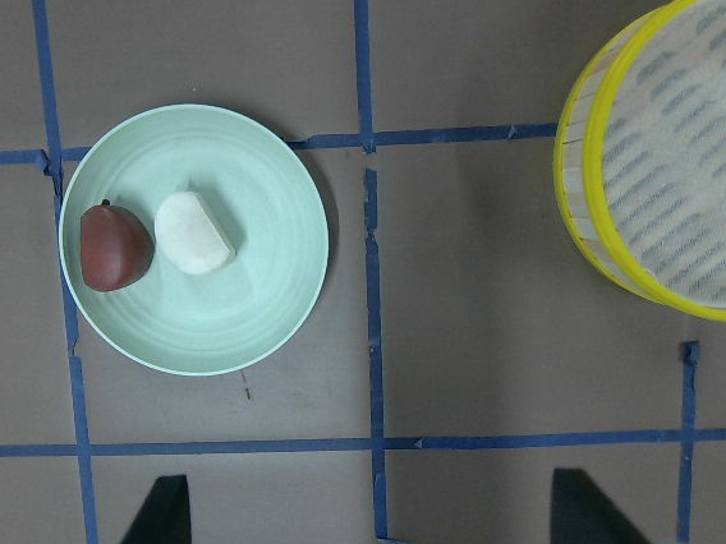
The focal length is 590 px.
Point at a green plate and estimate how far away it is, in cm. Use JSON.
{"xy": [182, 324], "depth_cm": 46.6}
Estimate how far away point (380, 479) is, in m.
0.481
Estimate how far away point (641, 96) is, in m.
0.400
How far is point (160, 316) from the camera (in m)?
0.465
